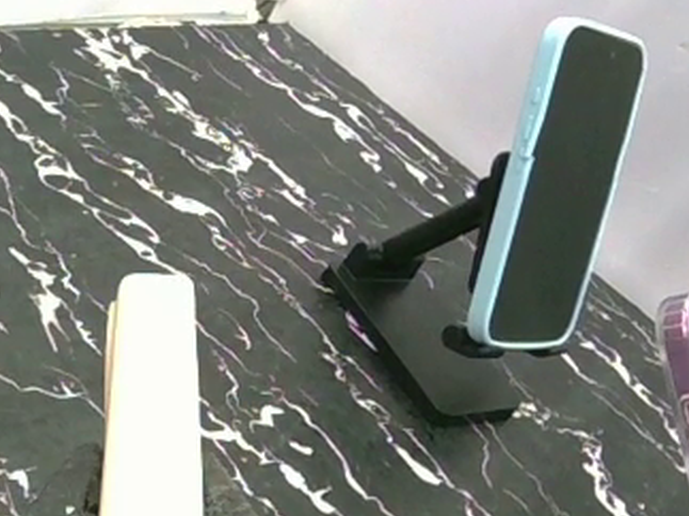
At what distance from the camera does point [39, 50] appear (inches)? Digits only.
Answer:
22.2
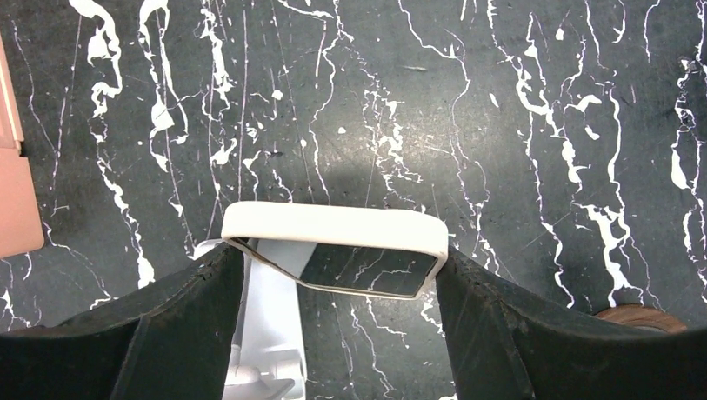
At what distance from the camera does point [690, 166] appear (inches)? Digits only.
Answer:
10.0
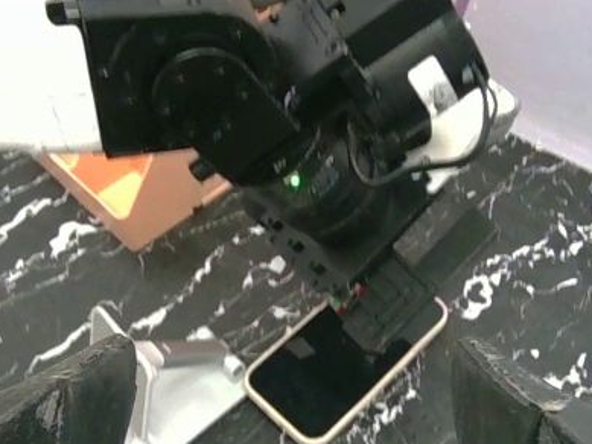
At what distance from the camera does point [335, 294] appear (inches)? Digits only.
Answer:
14.6
